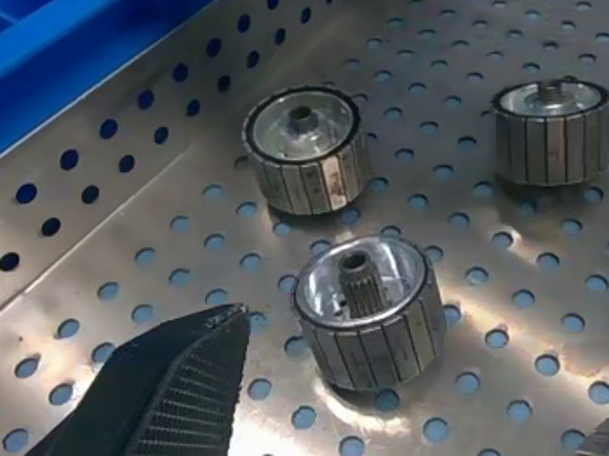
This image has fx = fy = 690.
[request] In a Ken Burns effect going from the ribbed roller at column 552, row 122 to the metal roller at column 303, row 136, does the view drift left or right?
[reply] left
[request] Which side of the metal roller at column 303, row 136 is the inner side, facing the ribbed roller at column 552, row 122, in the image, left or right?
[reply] right
